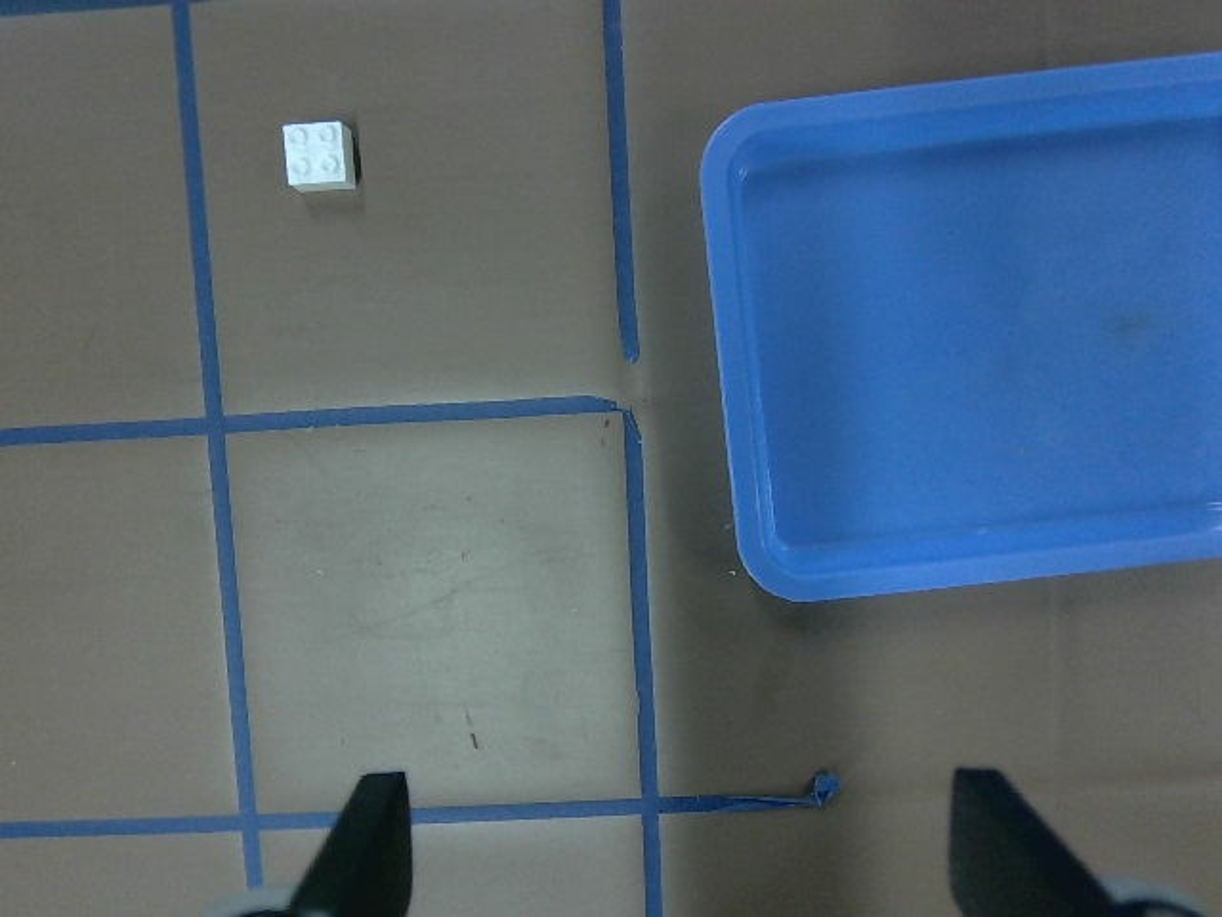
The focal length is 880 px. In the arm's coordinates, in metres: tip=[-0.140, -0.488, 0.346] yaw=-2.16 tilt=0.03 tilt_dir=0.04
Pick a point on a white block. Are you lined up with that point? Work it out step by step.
White block: at (319, 163)
Spot straight below the gripper: (650, 513)
Error right in the picture ~ -0.180 m
Error up in the picture ~ 0.196 m
Picture right, in the arm's axes = (cos(yaw), sin(yaw)) = (cos(-2.16), sin(-2.16)) = (-0.556, -0.831)
Picture up, in the arm's axes = (-sin(yaw), cos(yaw)) = (0.831, -0.556)
Move = error right * picture right + error up * picture up = -0.180 * (-0.556, -0.831) + 0.196 * (0.831, -0.556) = (0.263, 0.041) m
Target = tip + move = (-0.140, -0.488) + (0.263, 0.041) = (0.123, -0.447) m
Length of the move = sqrt(0.263**2 + 0.041**2) = 0.266 m
Lined up (within 0.02 m)? 0.266 >= 0.02, so no
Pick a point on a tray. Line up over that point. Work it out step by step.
Tray: at (965, 276)
Spot straight below the gripper: (650, 513)
Error right in the picture ~ 0.176 m
Error up in the picture ~ 0.134 m
Picture right, in the arm's axes = (cos(yaw), sin(yaw)) = (cos(-2.16), sin(-2.16)) = (-0.556, -0.831)
Picture up, in the arm's axes = (-sin(yaw), cos(yaw)) = (0.831, -0.556)
Move = error right * picture right + error up * picture up = 0.176 * (-0.556, -0.831) + 0.134 * (0.831, -0.556) = (0.013, -0.221) m
Target = tip + move = (-0.140, -0.488) + (0.013, -0.221) = (-0.127, -0.709) m
Length of the move = sqrt(0.013**2 + (-0.221)**2) = 0.221 m
Lined up to begin with (within 0.02 m)? 0.221 >= 0.02, so no
